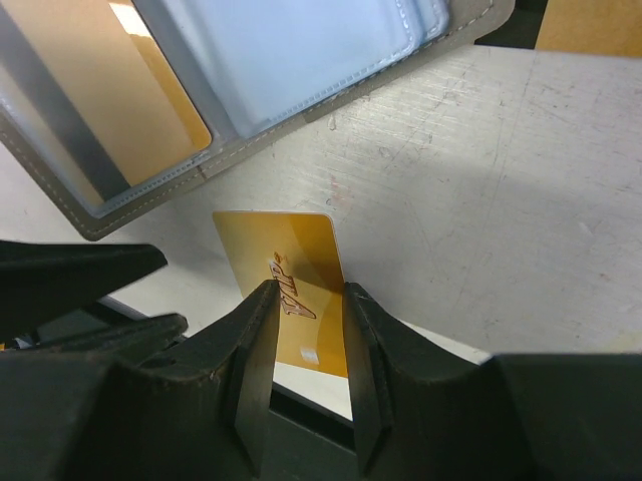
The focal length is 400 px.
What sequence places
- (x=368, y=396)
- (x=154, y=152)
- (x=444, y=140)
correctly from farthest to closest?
(x=154, y=152) → (x=444, y=140) → (x=368, y=396)

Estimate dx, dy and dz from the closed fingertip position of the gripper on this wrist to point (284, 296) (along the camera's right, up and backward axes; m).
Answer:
(-0.012, -0.005, -0.019)

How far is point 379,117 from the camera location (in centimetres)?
10.9

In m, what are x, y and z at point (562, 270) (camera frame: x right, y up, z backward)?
(0.068, -0.009, -0.110)

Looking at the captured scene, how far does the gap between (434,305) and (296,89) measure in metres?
0.08

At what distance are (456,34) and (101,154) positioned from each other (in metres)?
0.11

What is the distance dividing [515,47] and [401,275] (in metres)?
0.07

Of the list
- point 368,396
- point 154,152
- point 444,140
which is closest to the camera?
point 368,396

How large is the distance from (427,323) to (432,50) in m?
0.09

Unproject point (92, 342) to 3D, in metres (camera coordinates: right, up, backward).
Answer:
(-0.072, -0.033, -0.124)

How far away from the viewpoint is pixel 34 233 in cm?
24.0

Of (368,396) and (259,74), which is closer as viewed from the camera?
(368,396)

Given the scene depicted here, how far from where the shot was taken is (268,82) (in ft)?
0.35

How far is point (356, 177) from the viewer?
0.12 m

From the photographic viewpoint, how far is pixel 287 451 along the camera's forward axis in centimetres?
24.9

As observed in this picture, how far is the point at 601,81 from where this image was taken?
0.08 m

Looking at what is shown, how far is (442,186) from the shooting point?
11.2cm

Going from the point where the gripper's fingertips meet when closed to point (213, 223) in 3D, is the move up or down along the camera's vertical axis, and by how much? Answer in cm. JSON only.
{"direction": "up", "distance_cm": 2.5}

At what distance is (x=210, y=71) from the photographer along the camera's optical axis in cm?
11.3

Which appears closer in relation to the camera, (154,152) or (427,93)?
(427,93)

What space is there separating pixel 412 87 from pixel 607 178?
52 millimetres

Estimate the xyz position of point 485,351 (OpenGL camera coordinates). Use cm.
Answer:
(5.6, -3.8, -13.1)

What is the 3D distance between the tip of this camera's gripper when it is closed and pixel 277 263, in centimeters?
1.9

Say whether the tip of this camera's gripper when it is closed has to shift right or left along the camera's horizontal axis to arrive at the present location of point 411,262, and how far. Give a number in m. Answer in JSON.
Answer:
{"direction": "right", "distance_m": 0.034}

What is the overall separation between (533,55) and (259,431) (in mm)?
110

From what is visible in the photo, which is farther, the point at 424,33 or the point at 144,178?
the point at 144,178

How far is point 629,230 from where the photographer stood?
9.7cm
